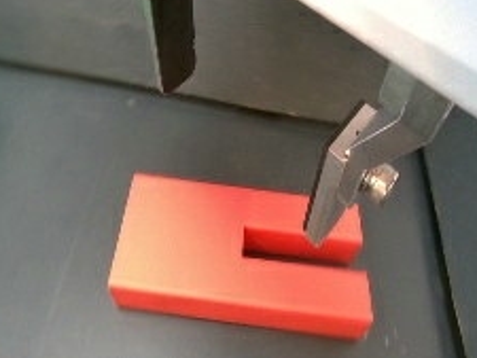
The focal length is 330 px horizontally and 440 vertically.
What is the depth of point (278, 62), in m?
0.270
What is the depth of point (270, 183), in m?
0.255
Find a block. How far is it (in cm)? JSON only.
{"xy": [185, 246], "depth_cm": 20.0}
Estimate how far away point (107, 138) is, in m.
0.267
